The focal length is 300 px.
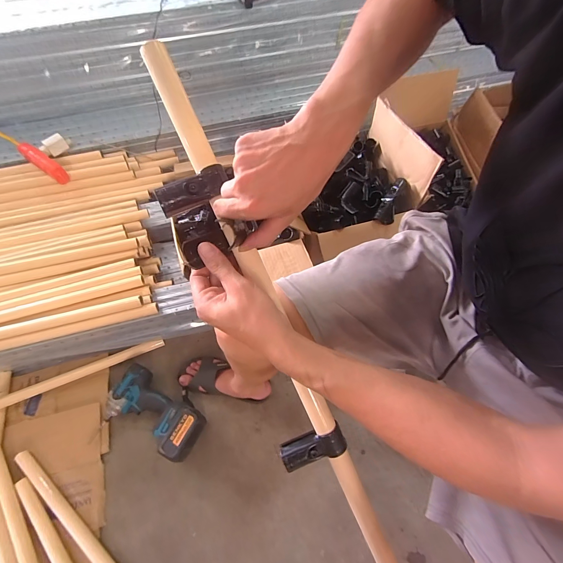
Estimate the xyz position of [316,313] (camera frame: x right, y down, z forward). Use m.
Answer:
(0.044, 0.040, 0.380)

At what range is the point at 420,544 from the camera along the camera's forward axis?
2.108 ft

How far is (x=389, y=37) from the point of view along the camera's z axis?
0.285 m

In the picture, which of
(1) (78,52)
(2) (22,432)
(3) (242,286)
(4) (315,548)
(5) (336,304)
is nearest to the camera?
(3) (242,286)

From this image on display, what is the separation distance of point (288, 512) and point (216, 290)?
62.3 centimetres

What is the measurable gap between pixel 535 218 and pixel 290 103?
104.0 centimetres

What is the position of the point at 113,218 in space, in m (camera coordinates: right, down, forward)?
(-0.491, -0.184, 0.886)

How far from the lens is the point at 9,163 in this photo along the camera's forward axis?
3.036 feet

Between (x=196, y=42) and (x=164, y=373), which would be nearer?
(x=164, y=373)

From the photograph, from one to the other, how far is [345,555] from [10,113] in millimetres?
1513

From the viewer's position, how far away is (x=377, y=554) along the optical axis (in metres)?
0.393

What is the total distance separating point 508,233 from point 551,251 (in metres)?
0.039

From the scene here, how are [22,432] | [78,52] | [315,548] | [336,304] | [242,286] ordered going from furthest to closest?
[78,52] > [22,432] > [315,548] > [336,304] > [242,286]

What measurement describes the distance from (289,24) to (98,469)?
4.703 ft

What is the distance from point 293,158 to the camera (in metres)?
0.267

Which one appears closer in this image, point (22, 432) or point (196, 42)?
point (22, 432)

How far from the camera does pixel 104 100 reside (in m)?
1.001

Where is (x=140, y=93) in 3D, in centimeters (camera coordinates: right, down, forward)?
(-47.7, -63.9, 102.7)

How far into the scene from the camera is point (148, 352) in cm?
87.5

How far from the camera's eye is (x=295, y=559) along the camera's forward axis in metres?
0.630

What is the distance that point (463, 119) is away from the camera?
92.3cm

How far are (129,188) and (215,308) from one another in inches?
33.61

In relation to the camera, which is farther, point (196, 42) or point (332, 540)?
point (196, 42)
